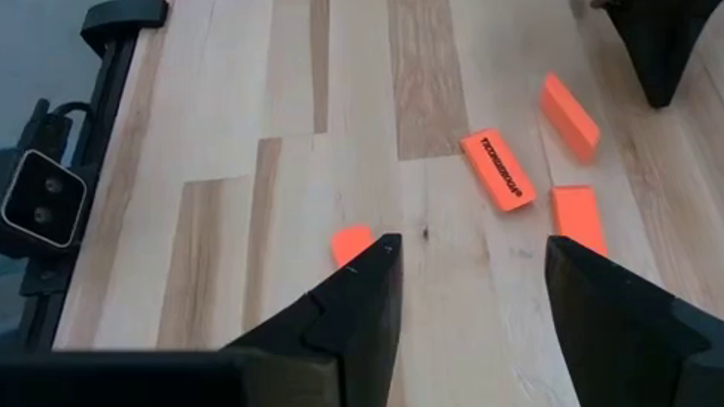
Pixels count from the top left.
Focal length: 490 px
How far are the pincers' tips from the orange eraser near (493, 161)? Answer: Something like 17.4 centimetres.
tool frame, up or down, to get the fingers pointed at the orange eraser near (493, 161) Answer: Shift down.
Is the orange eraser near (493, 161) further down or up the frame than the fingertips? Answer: In the frame, the orange eraser near (493, 161) appears further up.
